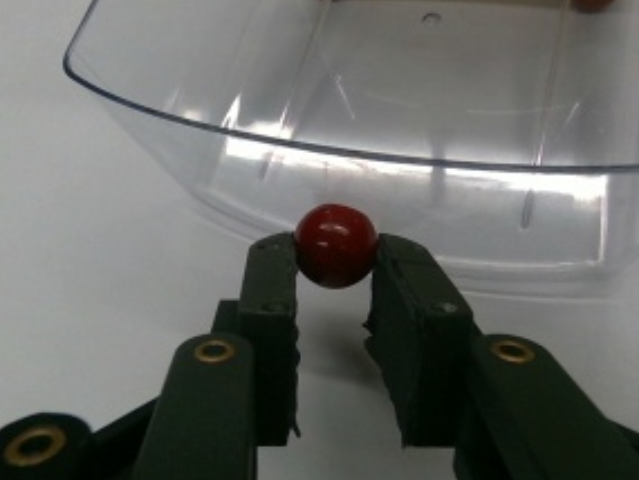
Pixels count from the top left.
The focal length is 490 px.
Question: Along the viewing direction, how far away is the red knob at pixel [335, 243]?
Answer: approx. 9.4 centimeters

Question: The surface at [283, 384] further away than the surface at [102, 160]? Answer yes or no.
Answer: no

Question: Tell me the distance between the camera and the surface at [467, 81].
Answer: approx. 16.2 centimeters

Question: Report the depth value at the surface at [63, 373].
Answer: approx. 12.8 centimeters

